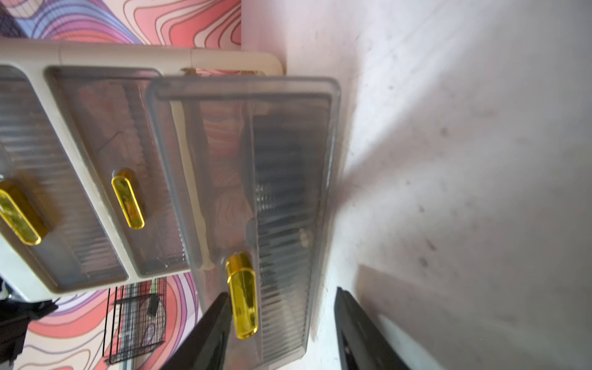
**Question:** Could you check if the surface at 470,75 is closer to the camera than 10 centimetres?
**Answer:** Yes

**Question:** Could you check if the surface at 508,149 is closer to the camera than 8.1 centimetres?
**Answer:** Yes

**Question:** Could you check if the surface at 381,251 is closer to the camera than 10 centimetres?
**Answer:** Yes

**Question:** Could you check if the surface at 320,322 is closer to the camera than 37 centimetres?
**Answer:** Yes

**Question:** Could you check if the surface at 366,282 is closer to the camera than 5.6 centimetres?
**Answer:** No

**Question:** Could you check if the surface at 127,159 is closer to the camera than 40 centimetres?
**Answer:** Yes

